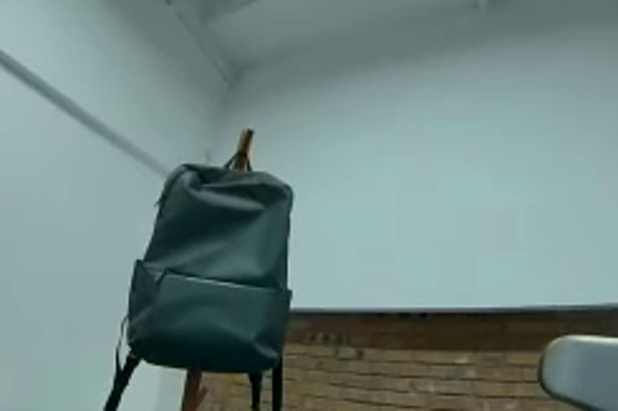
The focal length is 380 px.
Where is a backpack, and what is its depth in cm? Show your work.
Location: (213, 266)
Edge pixels: (131, 278), (289, 310)
Span in the image = √((289 − 131)² + (310 − 278)²) = 161 px
Real span ≈ 31.3 cm
Depth = focal length × real span / span in the image = 380 × 31.3 / 161 = 73.9 cm
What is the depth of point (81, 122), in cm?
156.7
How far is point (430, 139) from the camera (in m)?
1.702
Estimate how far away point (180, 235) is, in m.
0.707
